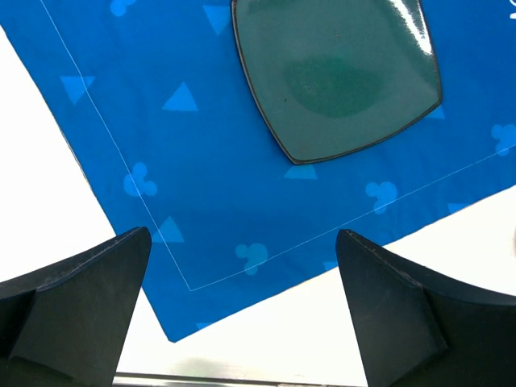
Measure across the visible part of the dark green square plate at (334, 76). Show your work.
True size ~ 18.5 cm
Edge pixels: (250, 87), (430, 42)
Size in pixels = sqrt((430 - 250)**2 + (87 - 42)**2) = 186 px
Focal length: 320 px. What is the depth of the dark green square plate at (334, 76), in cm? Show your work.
Depth = focal length * true size / size in pixels = 320 * 18.5 / 186 = 31.8 cm
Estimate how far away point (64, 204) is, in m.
0.320
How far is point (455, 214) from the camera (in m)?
0.353
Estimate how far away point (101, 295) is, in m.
0.103
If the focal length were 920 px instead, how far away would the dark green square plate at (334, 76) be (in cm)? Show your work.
Depth = focal length * true size / size in pixels = 920 * 18.5 / 186 = 91.5 cm
